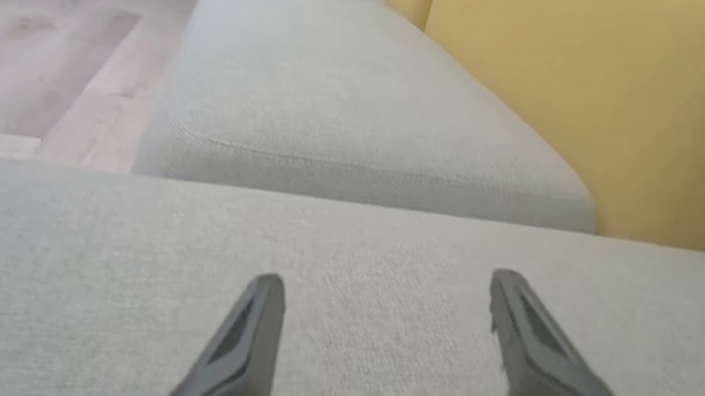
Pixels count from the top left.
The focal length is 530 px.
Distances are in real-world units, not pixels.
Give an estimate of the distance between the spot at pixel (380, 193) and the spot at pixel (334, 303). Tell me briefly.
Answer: 30.3 cm or so.
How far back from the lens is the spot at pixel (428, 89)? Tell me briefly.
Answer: About 77.3 cm from the camera.
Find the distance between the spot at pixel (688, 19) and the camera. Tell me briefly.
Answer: Close to 63.2 cm.
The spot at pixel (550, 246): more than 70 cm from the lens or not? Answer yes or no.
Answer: no
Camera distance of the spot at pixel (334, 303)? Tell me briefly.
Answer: Depth: 27.3 cm.
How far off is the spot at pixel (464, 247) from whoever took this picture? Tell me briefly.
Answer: About 36.5 cm from the camera.
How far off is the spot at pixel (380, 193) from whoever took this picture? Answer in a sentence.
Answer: It's roughly 56.7 cm from the lens.
